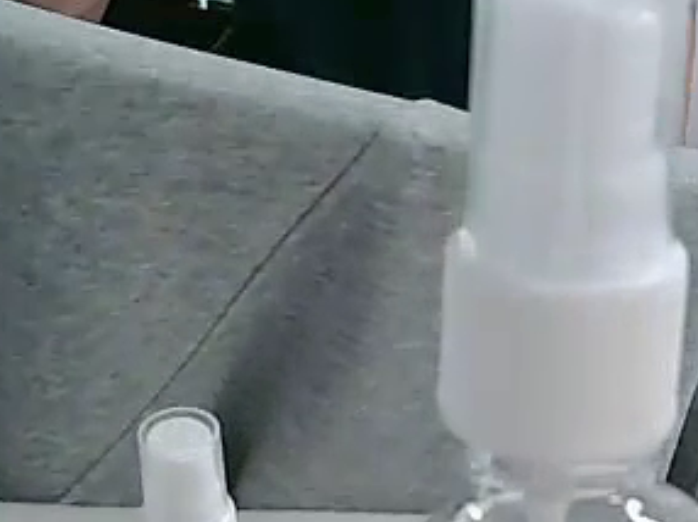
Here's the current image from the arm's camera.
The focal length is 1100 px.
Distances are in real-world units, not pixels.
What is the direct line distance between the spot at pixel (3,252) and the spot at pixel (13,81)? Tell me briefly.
0.070 m
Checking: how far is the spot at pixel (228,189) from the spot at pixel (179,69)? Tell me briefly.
Roughly 0.048 m in a straight line.
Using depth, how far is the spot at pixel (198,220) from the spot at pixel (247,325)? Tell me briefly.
Approximately 0.050 m.
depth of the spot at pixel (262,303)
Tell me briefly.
0.477 m, roughly.
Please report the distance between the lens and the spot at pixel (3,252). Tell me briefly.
0.465 m from the camera.
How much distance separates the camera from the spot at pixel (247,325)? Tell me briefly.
Around 0.480 m.
